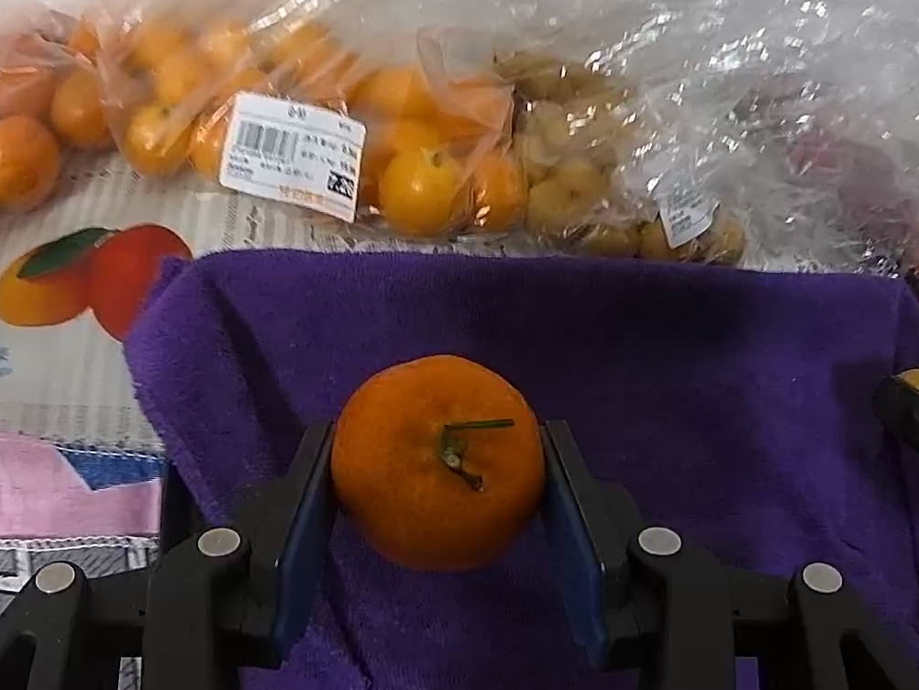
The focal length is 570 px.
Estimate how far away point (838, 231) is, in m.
0.234
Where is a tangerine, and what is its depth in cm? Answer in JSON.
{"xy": [434, 455], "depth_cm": 9.0}
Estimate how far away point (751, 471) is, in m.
0.183
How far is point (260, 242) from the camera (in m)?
0.205
